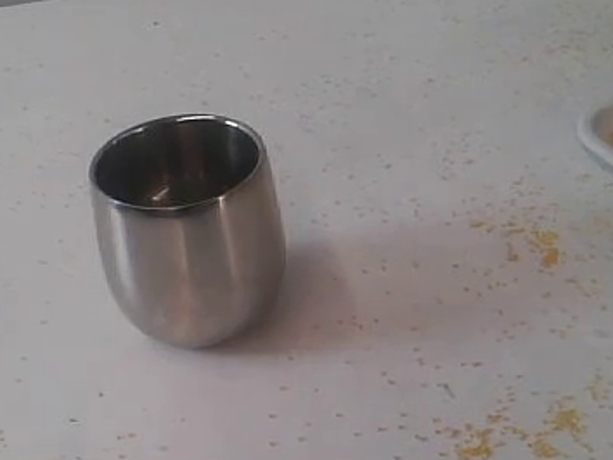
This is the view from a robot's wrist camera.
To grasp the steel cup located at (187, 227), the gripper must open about 2.8 inches.
